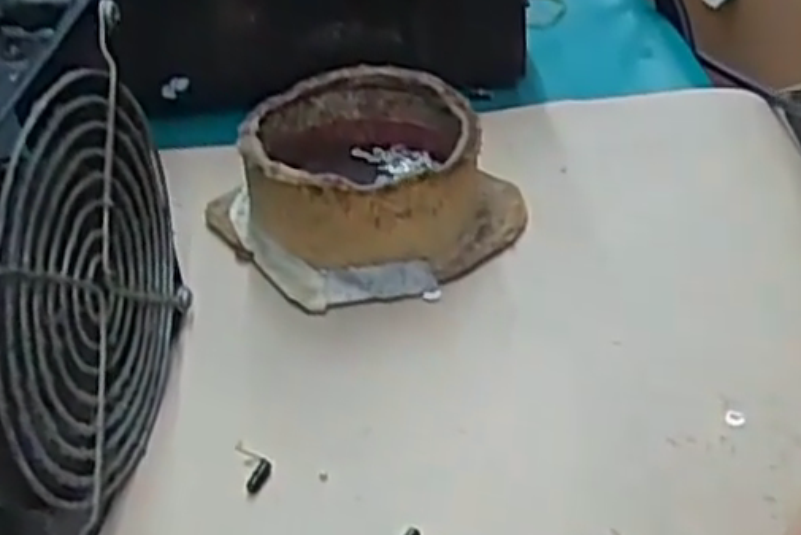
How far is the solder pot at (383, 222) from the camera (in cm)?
38.0
